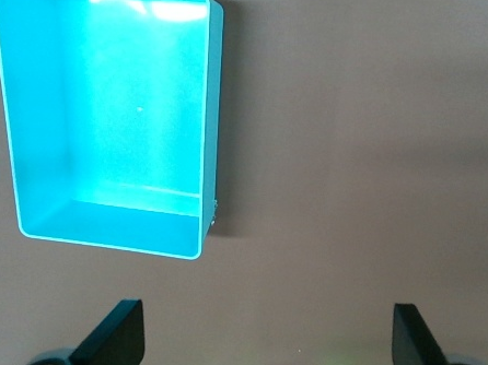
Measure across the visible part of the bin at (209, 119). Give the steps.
Real span: about 25.1 cm
Edges: (5, 110), (218, 119)
Span in the image = sqrt((218 - 5)^2 + (119 - 110)^2) = 213 px
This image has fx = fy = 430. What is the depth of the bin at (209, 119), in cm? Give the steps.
Depth = focal length * real span / span in the image = 430 * 25.1 / 213 = 50.7 cm
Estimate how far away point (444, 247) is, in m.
0.62
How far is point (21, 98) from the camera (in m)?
0.52
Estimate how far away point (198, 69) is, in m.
0.56
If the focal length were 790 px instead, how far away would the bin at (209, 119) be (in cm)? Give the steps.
Depth = focal length * real span / span in the image = 790 * 25.1 / 213 = 93.1 cm
